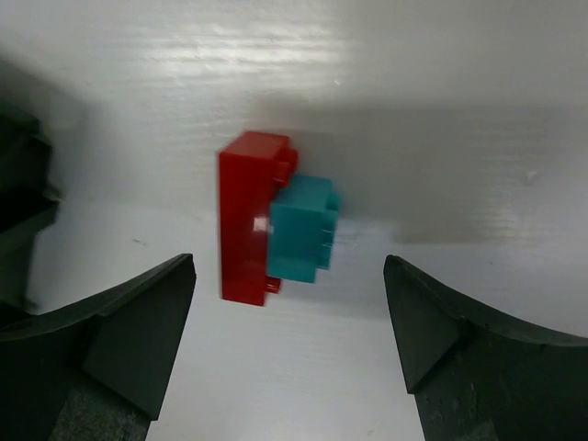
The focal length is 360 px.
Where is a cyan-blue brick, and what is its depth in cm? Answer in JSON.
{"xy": [302, 231], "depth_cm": 12.8}
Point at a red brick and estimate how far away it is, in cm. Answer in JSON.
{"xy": [246, 220], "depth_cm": 13.0}
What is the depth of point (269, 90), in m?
0.139
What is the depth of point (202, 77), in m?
0.140
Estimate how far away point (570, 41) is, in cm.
11.7
